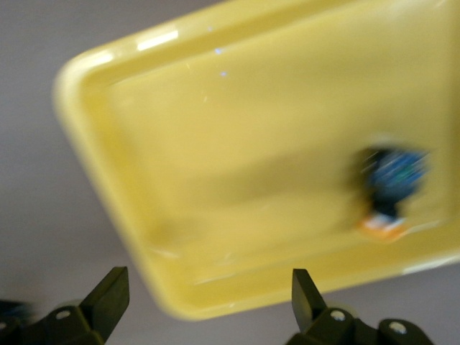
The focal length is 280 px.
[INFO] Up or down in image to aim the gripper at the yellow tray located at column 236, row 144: up
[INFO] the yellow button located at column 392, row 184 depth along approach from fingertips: 6.9 cm
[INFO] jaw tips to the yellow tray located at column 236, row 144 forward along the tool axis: 9.1 cm
